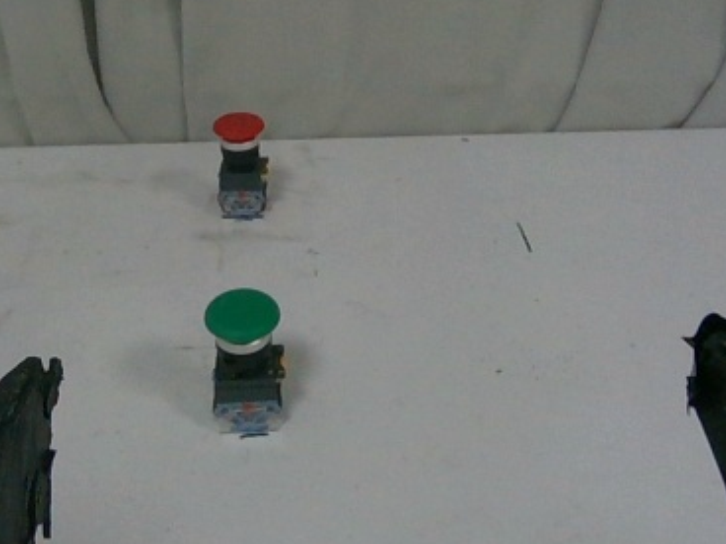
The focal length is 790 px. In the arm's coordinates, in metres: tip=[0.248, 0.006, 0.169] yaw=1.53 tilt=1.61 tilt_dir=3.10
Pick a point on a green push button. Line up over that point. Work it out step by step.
Green push button: pixel (243, 359)
Spot straight below the gripper: below the image
Error right in the image: about -0.032 m
Error up in the image: about 0.230 m
Image right, in the arm's axes = (cos(yaw), sin(yaw)) = (cos(1.53), sin(1.53)) = (0.041, 0.999)
Image up, in the arm's axes = (-sin(yaw), cos(yaw)) = (-0.999, 0.041)
Move = error right * image right + error up * image up = -0.032 * (0.041, 0.999) + 0.230 * (-0.999, 0.041) = (-0.231, -0.023) m
New position = tip + move = (0.248, 0.006) + (-0.231, -0.023) = (0.017, -0.017) m
Length of the move = sqrt((-0.231)^2 + (-0.023)^2) = 0.232 m
Lined up before moving (within 0.02 m)? 0.232 >= 0.02, so no
